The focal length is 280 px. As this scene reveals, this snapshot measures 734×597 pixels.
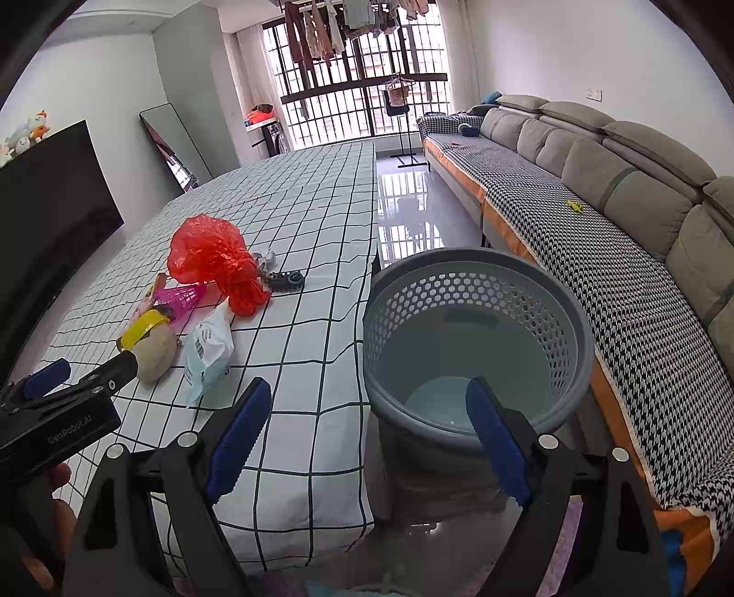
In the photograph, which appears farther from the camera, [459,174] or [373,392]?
[459,174]

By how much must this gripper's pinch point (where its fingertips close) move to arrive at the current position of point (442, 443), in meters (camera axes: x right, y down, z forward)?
(0.051, 0.057, 0.053)

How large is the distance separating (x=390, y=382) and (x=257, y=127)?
322.7 centimetres

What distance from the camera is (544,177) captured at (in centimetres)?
123.6

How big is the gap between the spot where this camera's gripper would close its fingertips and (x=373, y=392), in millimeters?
99

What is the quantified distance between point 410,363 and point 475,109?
297.2 cm

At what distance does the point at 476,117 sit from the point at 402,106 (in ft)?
3.25

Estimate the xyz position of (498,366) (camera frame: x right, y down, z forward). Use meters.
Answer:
(0.207, 0.085, 0.410)

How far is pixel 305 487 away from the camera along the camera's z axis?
6.08 inches

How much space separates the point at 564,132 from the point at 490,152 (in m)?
0.61

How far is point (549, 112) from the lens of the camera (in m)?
1.32

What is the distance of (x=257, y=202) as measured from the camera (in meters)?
0.57

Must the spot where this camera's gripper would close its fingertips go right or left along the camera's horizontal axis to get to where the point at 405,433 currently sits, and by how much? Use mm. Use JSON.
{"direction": "right", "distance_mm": 27}

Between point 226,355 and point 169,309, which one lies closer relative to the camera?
point 226,355

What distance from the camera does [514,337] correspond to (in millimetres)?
372

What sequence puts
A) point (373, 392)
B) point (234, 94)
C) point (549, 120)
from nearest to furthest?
1. point (373, 392)
2. point (549, 120)
3. point (234, 94)

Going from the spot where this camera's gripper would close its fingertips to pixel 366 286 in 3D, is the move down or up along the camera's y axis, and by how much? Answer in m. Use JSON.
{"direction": "up", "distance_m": 0.062}

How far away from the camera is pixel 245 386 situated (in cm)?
22.1

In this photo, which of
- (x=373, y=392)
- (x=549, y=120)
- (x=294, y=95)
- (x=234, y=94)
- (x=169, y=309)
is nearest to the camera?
(x=373, y=392)

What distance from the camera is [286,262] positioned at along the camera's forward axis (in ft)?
1.16

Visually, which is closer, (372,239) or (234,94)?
(372,239)

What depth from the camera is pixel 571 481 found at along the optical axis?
0.05 metres

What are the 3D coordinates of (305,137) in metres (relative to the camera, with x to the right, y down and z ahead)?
(-0.898, -2.492, 3.380)

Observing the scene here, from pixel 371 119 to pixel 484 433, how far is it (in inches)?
164.70

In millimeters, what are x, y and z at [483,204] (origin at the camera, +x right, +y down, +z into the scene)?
(548, -523, 1201)

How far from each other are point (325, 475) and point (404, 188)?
2.68 m

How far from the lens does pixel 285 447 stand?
17.7cm
